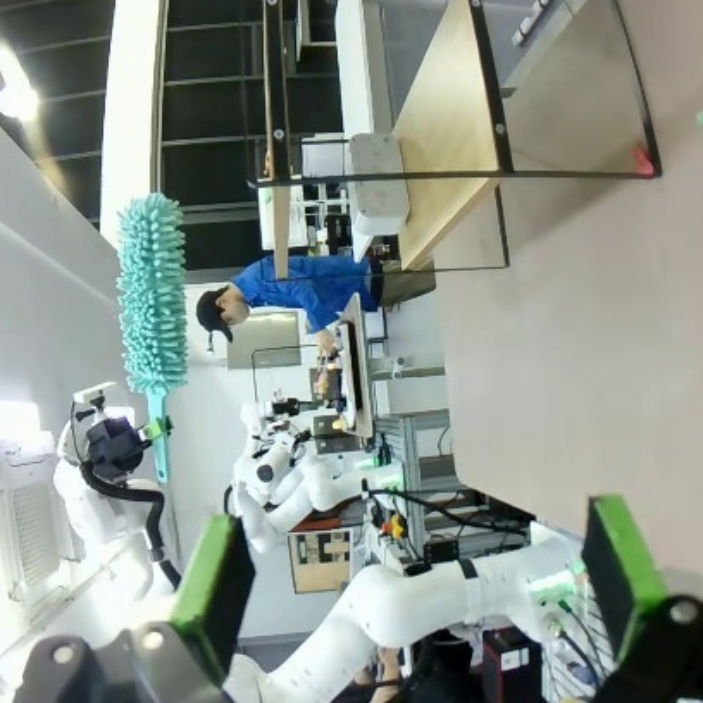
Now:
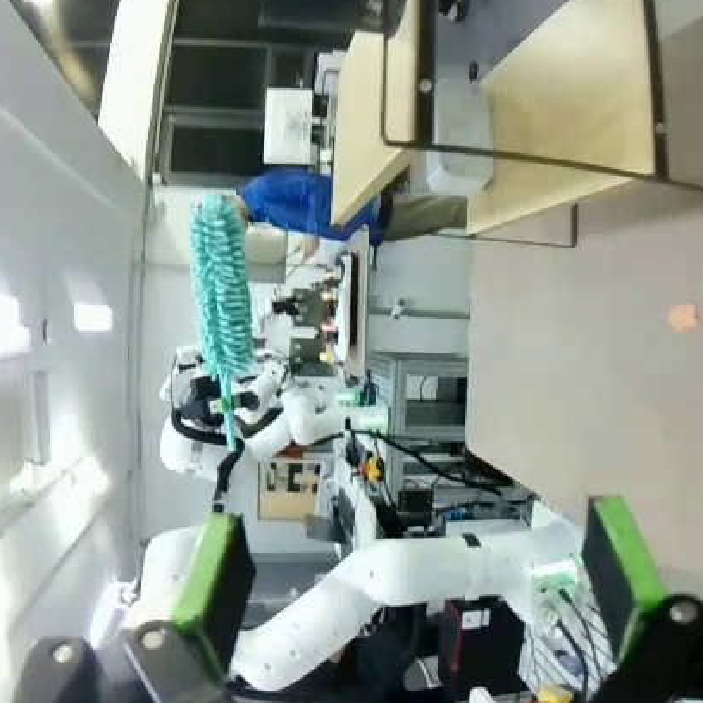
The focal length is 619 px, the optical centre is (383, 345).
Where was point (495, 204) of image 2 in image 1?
[415, 234]
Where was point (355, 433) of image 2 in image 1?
[373, 493]
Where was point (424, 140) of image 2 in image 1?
[282, 176]
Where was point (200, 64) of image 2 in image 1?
[192, 164]
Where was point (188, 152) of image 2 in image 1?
[190, 249]
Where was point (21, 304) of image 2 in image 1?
[41, 409]
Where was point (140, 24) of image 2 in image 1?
[127, 130]
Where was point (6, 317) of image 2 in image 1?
[27, 422]
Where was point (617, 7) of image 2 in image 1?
[460, 31]
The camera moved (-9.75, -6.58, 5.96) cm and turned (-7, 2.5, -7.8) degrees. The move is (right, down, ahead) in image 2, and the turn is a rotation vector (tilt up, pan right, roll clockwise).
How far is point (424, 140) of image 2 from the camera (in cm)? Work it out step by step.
Same point in image 1: (282, 176)
Lens distortion: too large to triangulate
Depth by eye ≈ 37.0 cm
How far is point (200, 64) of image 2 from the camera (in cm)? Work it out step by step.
Same point in image 1: (192, 164)
Lens distortion: too large to triangulate
Depth by eye ≈ 529.6 cm
